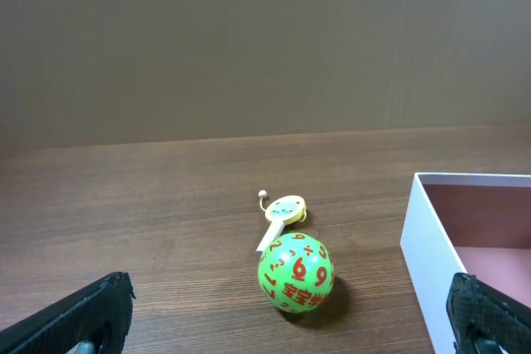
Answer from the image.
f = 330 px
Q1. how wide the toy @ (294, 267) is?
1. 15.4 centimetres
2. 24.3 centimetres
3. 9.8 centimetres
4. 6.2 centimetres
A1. 4.

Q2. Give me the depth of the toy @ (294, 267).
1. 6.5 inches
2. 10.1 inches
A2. 2.

